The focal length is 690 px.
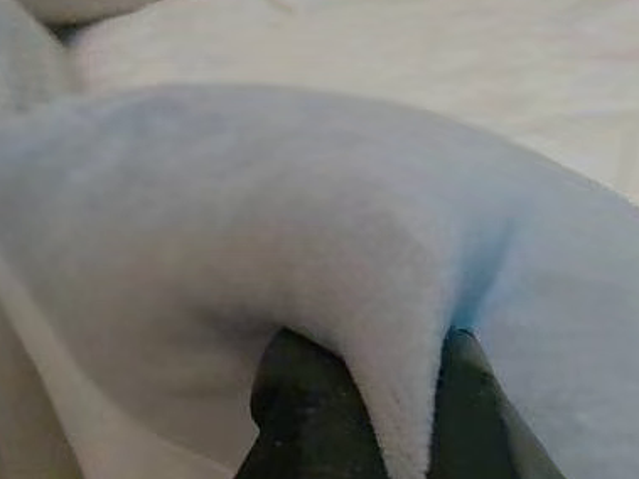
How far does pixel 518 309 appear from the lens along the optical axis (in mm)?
105

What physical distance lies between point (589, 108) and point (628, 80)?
0.04 metres

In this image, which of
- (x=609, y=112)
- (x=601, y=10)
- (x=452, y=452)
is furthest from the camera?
(x=601, y=10)

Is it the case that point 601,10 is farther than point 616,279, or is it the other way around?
point 601,10

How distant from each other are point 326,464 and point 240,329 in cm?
4.5

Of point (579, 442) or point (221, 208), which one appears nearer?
point (579, 442)

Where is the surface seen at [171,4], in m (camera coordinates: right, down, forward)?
(-0.188, -0.297, 0.912)

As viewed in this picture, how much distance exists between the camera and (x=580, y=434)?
92 mm

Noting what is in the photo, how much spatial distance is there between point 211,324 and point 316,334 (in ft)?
0.13

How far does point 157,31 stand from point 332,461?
2.819ft

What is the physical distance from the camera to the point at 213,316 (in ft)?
0.37

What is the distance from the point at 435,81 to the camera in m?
0.59

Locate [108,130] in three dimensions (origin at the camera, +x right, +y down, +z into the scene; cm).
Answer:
(-5.5, -2.8, 18.6)

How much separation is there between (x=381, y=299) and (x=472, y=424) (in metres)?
0.02

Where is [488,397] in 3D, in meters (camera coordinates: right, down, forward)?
(0.016, 0.015, 0.067)

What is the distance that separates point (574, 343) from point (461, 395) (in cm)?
4.5

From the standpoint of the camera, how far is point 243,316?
0.10 metres

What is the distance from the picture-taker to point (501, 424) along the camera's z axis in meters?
0.06

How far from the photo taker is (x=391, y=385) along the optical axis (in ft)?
0.22

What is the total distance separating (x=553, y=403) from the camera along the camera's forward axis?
95 millimetres

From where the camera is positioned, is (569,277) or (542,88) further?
(542,88)

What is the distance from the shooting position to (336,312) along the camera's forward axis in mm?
76

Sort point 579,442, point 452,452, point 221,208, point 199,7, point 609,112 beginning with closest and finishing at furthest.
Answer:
point 452,452
point 579,442
point 221,208
point 609,112
point 199,7
